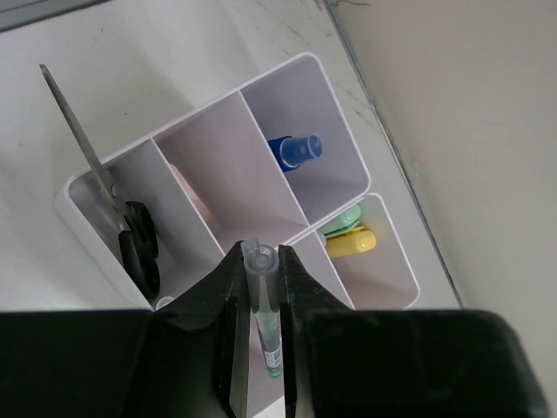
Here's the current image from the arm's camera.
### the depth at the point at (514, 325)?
about 58.0 cm

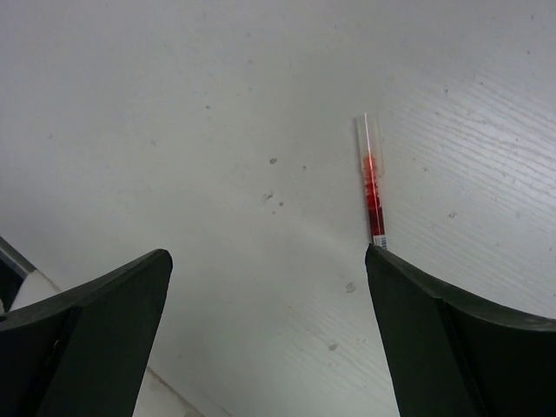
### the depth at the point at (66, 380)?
about 7.8 cm

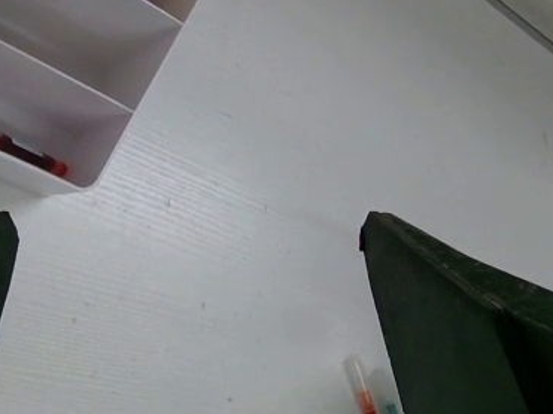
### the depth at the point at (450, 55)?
about 64.3 cm

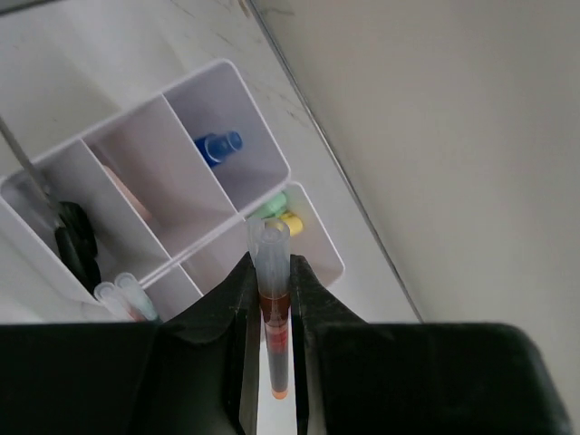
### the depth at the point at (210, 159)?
about 24.9 cm

